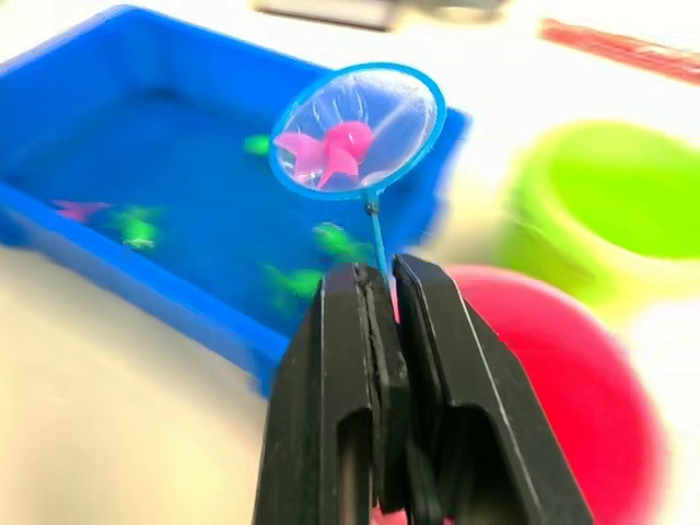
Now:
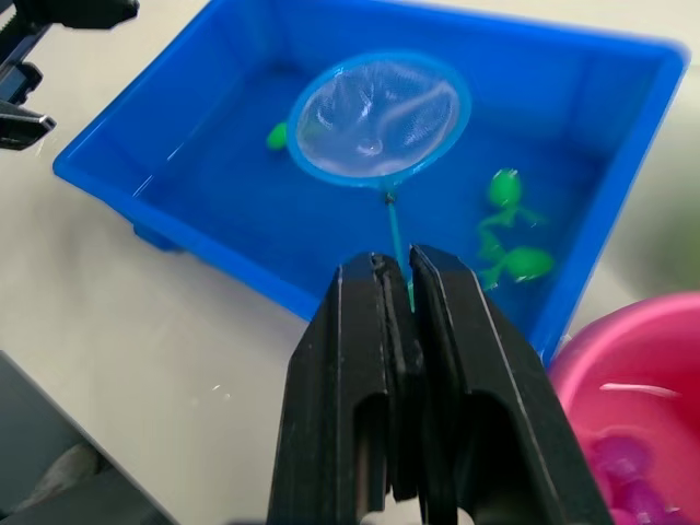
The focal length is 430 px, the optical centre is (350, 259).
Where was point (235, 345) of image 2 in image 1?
[91, 325]
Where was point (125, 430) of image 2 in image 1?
out of view
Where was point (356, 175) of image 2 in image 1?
moved
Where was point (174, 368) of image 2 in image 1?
[13, 347]
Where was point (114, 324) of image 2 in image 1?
out of view
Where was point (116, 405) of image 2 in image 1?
out of view
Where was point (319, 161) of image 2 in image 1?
moved
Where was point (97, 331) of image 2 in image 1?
out of view
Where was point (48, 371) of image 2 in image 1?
out of view
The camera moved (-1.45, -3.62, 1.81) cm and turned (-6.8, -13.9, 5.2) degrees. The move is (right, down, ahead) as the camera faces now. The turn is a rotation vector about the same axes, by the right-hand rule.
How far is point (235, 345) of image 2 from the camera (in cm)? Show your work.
Match in image 1: (91, 325)
Lens distortion: small
Without the rotation = (91, 325) rotated by (6.8, 13.9, -5.2) degrees = (223, 285)
Shift in y = 285 − 345 = -60 px
Pixels from centre = 285 − 259 = 26 px
Depth = (focal length × move down − pixels from centre × move ahead) ÷ shift = (430 × (-3.62) − 26 × 1.81) ÷ (-60) = (-1556.6 − 47.06) ÷ (-60) = -1603.66 ÷ (-60) = 26.7 cm
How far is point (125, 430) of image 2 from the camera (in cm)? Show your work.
Match in image 1: out of view, so can't triangulate
Estimated depth ≈ 26.7 cm
